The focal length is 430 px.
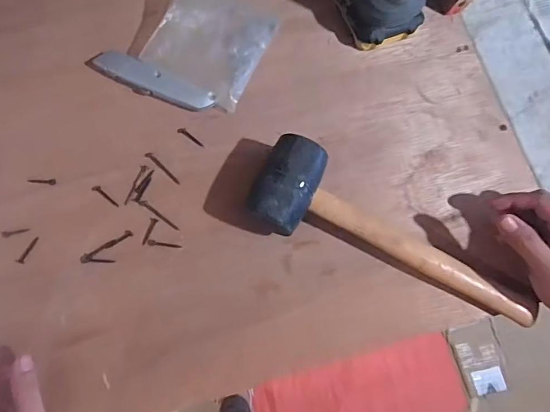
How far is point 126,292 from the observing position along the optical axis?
44.5 cm

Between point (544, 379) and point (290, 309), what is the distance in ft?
3.868

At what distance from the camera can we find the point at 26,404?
377mm

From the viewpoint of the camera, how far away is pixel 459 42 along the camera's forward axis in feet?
1.790

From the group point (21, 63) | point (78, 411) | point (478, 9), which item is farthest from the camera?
point (478, 9)

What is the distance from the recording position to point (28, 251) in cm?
44.2

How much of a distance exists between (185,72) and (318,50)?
166 millimetres

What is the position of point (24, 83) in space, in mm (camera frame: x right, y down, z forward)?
(-300, -146, 486)

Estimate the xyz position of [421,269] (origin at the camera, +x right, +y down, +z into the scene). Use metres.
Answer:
(0.146, 0.064, 0.460)

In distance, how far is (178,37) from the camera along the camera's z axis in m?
0.484

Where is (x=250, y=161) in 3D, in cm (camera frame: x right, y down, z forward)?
(-2.9, -5.0, 48.4)

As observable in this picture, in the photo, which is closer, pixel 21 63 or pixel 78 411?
pixel 78 411

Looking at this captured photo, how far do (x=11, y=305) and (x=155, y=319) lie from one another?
15.0 centimetres

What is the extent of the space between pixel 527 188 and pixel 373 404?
1.004m

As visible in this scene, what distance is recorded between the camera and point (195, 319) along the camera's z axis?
17.70 inches

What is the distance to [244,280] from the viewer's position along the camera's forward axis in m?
0.464

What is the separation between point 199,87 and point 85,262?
232 mm

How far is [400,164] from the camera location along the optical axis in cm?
50.4

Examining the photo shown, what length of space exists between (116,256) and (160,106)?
178 millimetres

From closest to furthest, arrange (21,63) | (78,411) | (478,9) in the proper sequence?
1. (78,411)
2. (21,63)
3. (478,9)

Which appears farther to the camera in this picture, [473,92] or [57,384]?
[473,92]

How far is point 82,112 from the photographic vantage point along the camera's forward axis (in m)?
0.485
